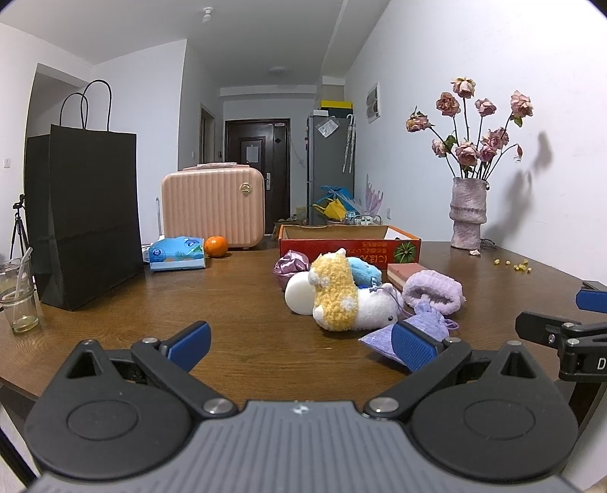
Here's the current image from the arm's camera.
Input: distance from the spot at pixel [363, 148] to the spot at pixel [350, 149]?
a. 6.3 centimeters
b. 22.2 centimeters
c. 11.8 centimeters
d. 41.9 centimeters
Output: d
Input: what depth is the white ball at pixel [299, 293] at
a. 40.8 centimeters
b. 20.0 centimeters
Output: a
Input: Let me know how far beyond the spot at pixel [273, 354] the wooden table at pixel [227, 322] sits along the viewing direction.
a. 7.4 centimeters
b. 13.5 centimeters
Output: a
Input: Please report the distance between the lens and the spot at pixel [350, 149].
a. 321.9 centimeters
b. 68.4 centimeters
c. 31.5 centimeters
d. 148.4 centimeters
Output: a
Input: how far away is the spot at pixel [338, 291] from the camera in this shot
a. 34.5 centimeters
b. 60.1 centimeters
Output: a
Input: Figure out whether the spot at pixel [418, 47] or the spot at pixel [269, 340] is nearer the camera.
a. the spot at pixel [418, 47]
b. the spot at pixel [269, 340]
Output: b
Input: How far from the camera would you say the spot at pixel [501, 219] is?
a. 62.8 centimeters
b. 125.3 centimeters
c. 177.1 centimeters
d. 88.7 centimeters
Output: d
